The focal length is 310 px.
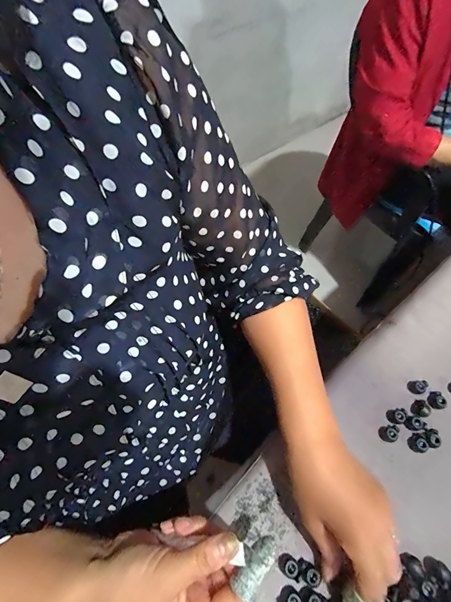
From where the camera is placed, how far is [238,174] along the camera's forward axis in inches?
10.69

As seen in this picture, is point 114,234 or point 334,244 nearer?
point 114,234

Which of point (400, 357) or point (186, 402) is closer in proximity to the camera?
point (186, 402)

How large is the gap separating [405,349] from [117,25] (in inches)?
17.06

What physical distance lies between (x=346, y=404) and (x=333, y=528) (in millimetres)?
144

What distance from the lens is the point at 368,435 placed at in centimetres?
34.9

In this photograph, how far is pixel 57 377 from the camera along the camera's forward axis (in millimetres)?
202

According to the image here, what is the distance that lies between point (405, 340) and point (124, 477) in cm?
37.4

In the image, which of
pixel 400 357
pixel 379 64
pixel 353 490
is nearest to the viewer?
pixel 353 490

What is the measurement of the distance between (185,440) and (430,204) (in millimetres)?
802

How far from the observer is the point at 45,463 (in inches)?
8.14

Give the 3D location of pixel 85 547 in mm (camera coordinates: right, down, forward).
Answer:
(-113, 199, 249)

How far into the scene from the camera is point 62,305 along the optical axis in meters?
0.166

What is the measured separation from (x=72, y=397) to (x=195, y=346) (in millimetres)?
98

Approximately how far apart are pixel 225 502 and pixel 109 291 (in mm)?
256

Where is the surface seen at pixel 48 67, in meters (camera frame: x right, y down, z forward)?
(-0.088, -0.116, 0.154)

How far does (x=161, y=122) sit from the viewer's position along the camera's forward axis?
19.6cm

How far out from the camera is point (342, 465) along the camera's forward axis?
27.0 centimetres

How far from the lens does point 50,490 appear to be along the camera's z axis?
0.701 ft

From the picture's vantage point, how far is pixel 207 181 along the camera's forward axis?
24.0 centimetres

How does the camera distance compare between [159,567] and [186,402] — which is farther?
[186,402]

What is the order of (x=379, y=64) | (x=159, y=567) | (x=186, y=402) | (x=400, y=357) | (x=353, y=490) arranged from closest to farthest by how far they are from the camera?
(x=159, y=567)
(x=353, y=490)
(x=186, y=402)
(x=400, y=357)
(x=379, y=64)

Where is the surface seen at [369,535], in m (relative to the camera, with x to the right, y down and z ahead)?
(0.112, 0.182, 0.240)
